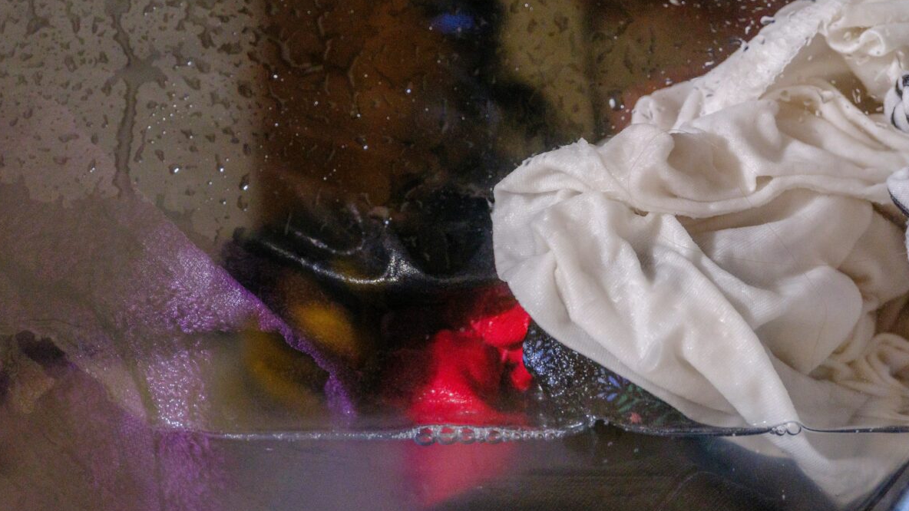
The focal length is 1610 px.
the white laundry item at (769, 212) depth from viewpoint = 313 mm
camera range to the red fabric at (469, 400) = 324 mm
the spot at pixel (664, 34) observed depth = 318 mm
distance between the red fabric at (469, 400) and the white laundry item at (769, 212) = 70 mm
